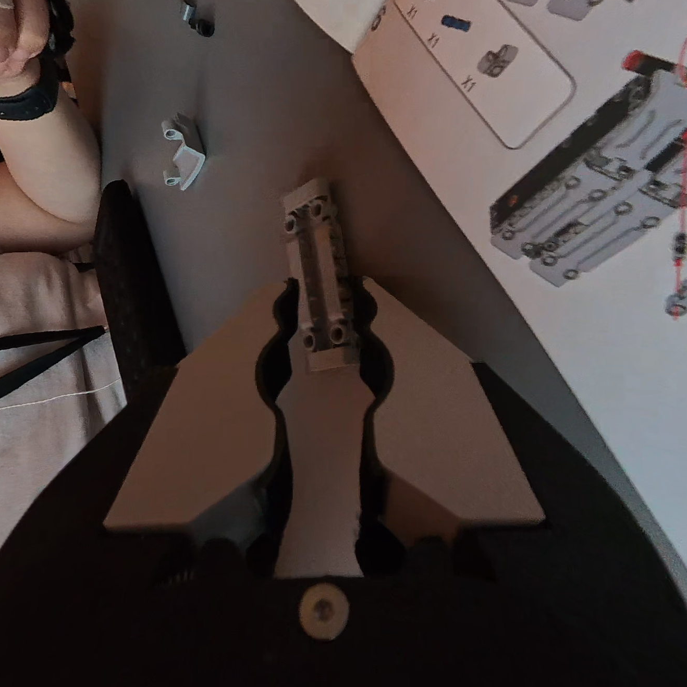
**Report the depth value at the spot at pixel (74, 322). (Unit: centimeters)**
Roughly 38.3 centimeters.

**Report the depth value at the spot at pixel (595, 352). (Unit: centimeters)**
Roughly 10.0 centimeters.

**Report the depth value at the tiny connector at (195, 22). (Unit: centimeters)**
Roughly 21.5 centimeters.

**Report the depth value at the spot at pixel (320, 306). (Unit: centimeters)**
Roughly 15.8 centimeters.

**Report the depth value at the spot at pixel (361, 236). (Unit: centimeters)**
Roughly 15.1 centimeters.

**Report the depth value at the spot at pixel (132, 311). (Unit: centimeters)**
Roughly 29.4 centimeters.

